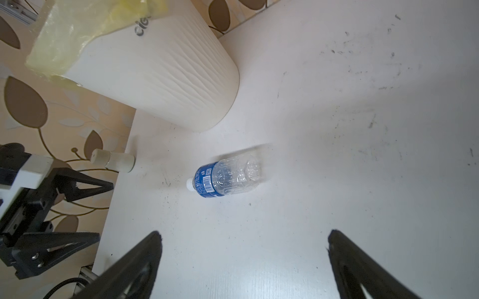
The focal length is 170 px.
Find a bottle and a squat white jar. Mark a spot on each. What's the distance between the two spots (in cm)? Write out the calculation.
Bottle: pixel (225, 178), depth ≈ 30.5 cm
Squat white jar: pixel (114, 160), depth ≈ 56.2 cm
Gap across the image ≈ 40.4 cm
Depth gap = 56.2 − 30.5 = 25.7 cm
Total distance = √(gap across the image² + depth gap²) = √(40.4² + 25.7²) = 47.9 cm
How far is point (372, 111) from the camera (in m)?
0.254
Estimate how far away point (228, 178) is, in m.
0.304
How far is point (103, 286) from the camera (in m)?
0.060
